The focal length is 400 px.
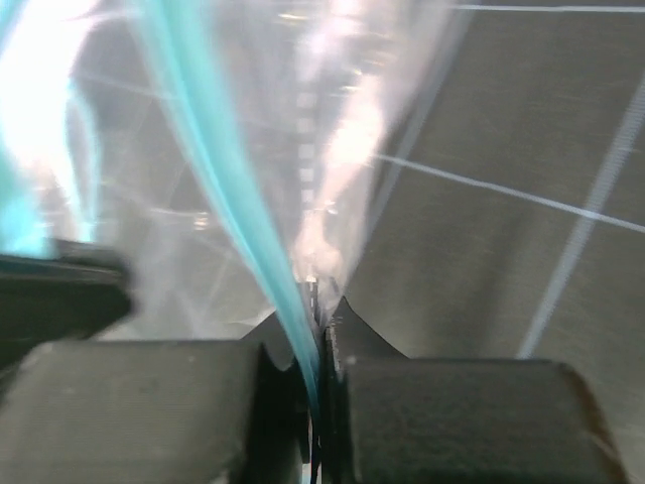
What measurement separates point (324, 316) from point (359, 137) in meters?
0.188

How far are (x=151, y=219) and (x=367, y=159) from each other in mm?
226

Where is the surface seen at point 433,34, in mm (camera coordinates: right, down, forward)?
(72, -135, 256)

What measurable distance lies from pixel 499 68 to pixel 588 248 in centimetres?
11.5

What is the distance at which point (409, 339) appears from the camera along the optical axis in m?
0.224

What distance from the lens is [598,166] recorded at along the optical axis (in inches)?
7.59

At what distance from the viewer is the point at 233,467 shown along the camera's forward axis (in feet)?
0.106

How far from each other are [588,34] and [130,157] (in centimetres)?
40.3

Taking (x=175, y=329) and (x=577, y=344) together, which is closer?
(x=577, y=344)

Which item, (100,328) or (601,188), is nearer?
(100,328)

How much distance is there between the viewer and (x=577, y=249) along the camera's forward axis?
0.190 m

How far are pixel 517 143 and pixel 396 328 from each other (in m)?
0.123

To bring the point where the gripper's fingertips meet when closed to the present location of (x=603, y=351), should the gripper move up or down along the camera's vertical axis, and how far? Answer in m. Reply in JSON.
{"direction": "down", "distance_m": 0.032}

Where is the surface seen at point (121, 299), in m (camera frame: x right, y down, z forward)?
(-0.053, 0.015, 0.103)

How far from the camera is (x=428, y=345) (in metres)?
0.218

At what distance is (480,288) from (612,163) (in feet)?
0.287

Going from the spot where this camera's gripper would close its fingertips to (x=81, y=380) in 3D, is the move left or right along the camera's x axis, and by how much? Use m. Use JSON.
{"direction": "left", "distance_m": 0.018}

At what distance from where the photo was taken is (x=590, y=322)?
18.2 cm

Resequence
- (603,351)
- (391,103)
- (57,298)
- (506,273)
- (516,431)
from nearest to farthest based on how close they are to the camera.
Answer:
1. (516,431)
2. (57,298)
3. (603,351)
4. (506,273)
5. (391,103)

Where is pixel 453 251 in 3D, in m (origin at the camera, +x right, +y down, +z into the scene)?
(0.072, 0.006, 0.222)

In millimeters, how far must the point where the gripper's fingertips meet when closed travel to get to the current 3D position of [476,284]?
105

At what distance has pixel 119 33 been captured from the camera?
47.5cm

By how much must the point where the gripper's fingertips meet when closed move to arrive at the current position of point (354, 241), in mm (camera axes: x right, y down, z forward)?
(22, -18, 104)

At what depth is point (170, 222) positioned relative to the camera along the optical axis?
1.172 feet

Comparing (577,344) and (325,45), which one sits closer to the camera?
(577,344)

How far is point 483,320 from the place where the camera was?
206 millimetres

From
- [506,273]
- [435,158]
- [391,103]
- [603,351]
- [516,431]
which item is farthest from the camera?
[391,103]
